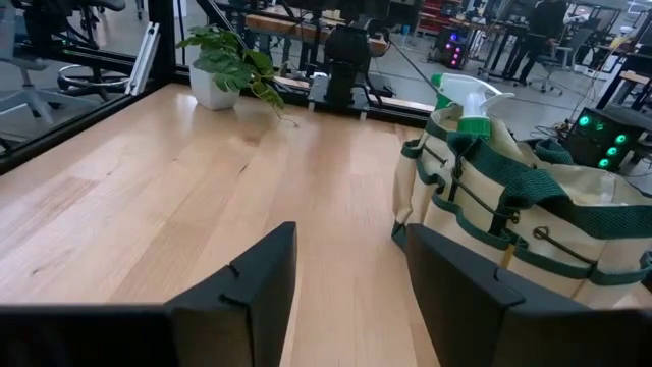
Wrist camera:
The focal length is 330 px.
Prompt: The bag located at x=548, y=215, left or right of the fingertips, and how much?
A) 132 mm to the right B) 132 mm to the left
Response: A

Prompt: 200 mm forward along the gripper axis — would that still leave it short of the bag located at x=548, y=215?
A) No B) Yes
Response: A

